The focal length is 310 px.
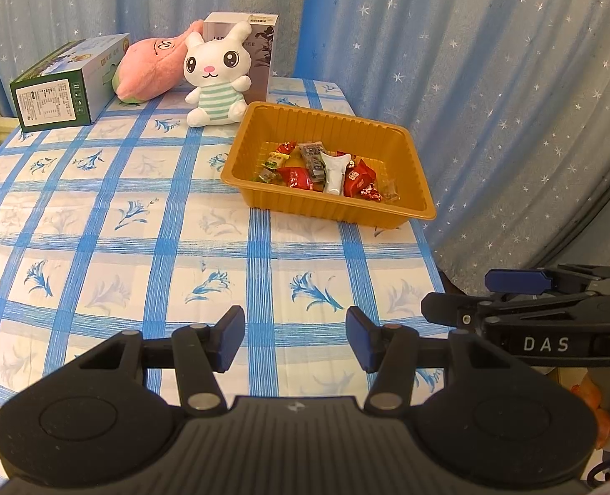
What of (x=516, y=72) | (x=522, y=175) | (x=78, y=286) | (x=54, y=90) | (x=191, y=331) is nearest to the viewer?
(x=191, y=331)

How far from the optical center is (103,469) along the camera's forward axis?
1.39 inches

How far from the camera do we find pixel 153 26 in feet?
2.03

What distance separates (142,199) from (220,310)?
0.21 metres

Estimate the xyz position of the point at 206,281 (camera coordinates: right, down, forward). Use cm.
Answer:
(-11.4, 4.0, 34.6)

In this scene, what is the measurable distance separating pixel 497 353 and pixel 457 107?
2.839ft

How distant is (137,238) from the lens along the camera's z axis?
36.1cm

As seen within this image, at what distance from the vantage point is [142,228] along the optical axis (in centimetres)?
37.1

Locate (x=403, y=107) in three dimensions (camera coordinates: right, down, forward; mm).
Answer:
(271, -379, 759)

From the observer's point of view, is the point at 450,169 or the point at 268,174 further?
the point at 450,169

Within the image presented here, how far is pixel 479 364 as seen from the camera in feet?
0.26

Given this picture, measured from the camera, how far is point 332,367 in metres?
0.31

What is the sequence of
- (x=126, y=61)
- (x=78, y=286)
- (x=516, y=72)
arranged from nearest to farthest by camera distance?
(x=78, y=286) < (x=126, y=61) < (x=516, y=72)

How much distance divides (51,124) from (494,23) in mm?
1055

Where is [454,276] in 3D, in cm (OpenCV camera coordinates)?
(70.2, 14.1, 133.6)

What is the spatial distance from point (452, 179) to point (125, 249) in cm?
95.7

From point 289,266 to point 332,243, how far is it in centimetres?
7.0

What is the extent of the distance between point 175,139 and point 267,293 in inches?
13.00

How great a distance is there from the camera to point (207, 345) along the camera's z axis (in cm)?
9.4

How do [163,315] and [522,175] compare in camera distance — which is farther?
[522,175]

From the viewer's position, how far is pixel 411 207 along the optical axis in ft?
1.39

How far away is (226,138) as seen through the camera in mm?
506

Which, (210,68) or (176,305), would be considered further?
(210,68)
